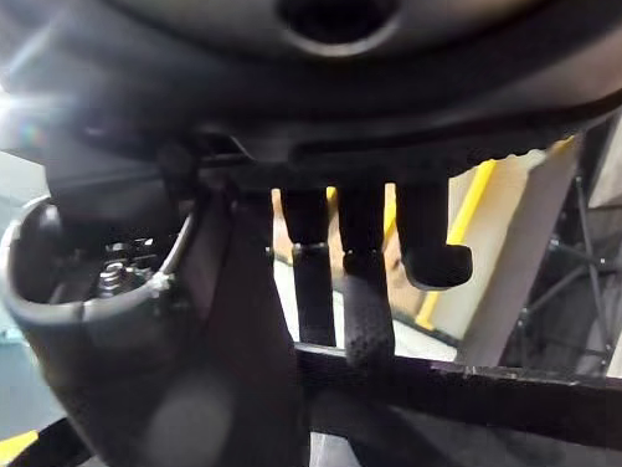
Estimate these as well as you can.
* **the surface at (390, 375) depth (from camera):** 103 millimeters.
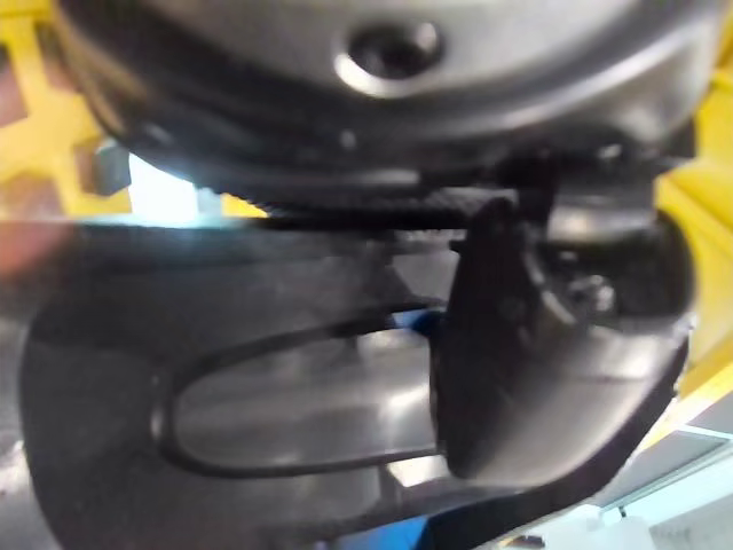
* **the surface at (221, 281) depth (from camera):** 74 millimeters.
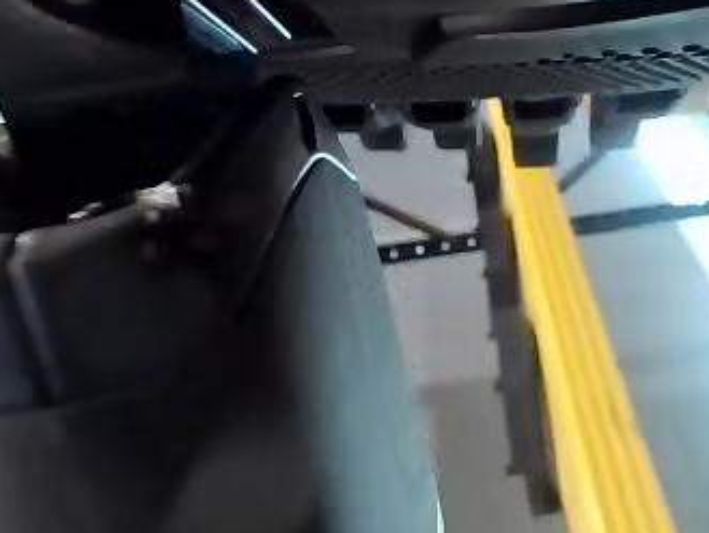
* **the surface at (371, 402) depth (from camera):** 77 millimeters.
